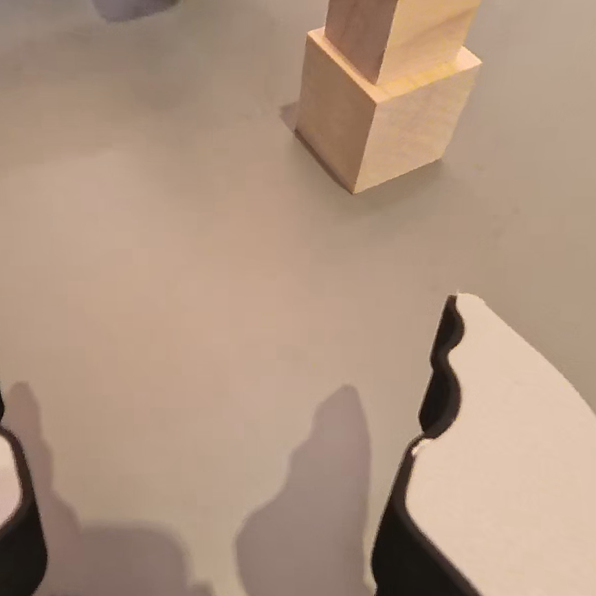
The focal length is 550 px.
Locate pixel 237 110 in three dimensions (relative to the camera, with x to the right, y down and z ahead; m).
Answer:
(-0.035, -0.096, 0.287)

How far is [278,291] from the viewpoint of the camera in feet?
0.755

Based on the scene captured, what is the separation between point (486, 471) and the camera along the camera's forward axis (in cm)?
8.1

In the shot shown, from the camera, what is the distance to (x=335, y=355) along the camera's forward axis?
21.7cm

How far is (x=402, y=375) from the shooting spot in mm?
216

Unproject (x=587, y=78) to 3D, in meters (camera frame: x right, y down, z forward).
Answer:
(0.144, -0.113, 0.321)

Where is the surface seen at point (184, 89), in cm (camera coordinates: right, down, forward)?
(-6.4, -11.1, 29.3)

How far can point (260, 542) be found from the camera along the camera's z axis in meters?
0.177

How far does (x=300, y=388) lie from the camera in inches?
8.17

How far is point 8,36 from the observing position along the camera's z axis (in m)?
0.304

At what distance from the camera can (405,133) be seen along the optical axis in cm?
24.7

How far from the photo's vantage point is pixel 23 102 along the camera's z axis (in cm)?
27.6
